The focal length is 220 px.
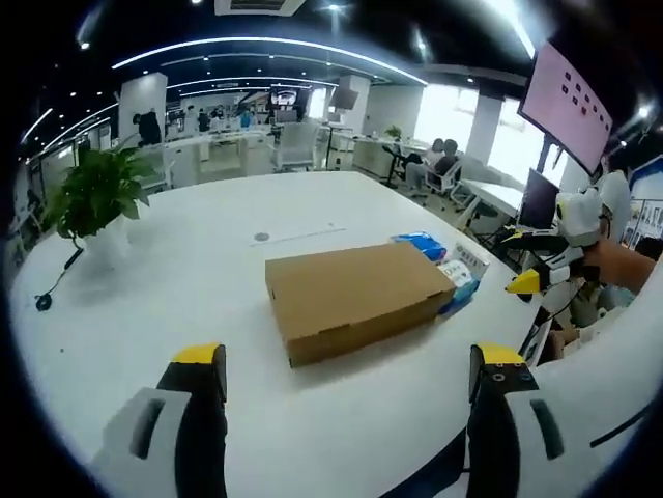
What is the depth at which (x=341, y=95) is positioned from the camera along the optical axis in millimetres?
2768

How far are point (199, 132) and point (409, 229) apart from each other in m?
4.81

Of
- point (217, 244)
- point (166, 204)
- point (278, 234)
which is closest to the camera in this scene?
point (217, 244)

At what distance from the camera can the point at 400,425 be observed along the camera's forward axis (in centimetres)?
22.7

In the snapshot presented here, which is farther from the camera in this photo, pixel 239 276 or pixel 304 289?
pixel 239 276

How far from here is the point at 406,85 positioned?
430.9cm

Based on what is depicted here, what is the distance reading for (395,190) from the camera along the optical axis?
3.53 metres

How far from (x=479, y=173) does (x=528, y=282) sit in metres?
4.63

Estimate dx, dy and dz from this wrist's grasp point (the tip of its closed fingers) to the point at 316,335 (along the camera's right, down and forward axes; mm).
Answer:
(-30, 49, 128)

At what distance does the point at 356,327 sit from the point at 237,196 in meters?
0.72

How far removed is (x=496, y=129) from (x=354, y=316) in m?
5.09

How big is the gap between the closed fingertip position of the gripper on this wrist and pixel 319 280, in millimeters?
203

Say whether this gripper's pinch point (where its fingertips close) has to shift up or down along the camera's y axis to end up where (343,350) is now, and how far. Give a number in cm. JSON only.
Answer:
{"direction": "down", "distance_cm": 9.6}

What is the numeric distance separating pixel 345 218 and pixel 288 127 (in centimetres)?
189.4

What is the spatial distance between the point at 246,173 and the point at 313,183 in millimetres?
2337

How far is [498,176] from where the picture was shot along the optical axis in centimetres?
342.5

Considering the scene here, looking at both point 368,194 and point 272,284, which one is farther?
point 368,194

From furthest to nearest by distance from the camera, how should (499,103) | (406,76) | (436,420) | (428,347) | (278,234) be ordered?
(406,76), (499,103), (278,234), (428,347), (436,420)

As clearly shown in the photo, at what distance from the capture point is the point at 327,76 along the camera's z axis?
454.6cm

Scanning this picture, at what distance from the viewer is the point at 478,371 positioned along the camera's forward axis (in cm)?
8.2

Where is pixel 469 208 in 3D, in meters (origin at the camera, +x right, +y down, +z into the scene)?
(1.281, -0.459, 1.926)

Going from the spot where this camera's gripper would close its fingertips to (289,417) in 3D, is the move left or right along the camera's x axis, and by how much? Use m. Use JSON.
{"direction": "left", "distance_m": 0.069}

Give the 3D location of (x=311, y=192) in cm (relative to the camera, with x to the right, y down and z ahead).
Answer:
(-13.3, -25.1, 87.5)

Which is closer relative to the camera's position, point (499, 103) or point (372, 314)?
point (372, 314)

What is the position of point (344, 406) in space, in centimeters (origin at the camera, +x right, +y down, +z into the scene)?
(0.1, 21.0, 24.9)

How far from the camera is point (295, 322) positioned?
0.848ft

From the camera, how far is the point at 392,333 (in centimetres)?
35.0
